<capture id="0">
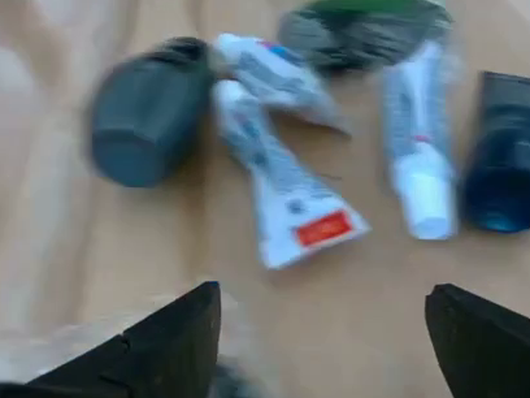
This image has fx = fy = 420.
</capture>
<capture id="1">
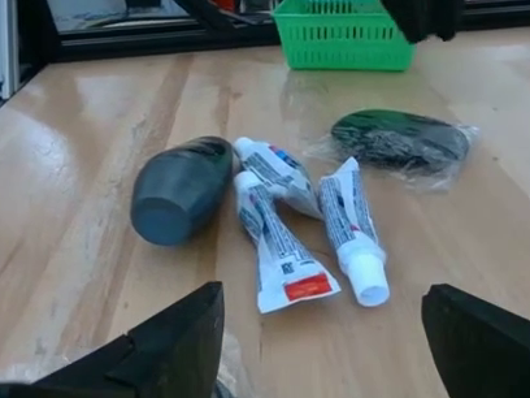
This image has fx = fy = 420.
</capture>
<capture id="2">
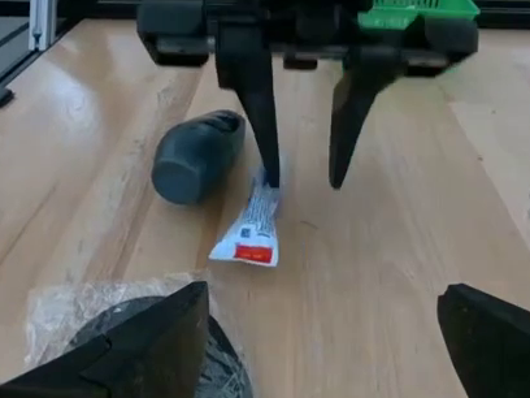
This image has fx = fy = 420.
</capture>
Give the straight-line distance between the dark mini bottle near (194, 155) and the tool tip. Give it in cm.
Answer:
16.2 centimeters
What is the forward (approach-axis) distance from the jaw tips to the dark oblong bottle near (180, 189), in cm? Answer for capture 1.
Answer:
10.8 centimeters
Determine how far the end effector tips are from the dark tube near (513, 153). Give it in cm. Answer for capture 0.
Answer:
8.7 centimeters
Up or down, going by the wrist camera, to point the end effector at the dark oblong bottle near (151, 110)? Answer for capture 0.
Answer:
Up
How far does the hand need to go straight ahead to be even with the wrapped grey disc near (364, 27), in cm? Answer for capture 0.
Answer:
16.9 centimeters
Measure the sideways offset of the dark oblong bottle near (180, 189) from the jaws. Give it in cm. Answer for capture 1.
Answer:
6.1 centimeters to the left
